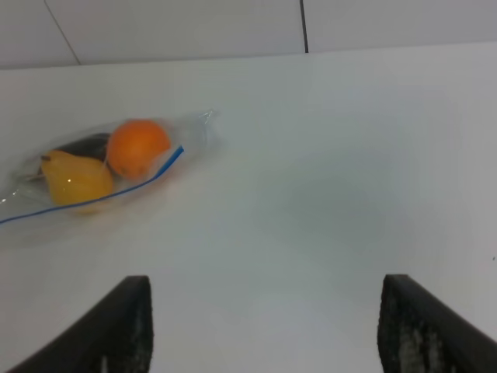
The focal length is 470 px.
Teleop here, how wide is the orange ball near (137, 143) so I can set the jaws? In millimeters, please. ~76 millimeters
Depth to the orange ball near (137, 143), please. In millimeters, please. ~555 millimeters
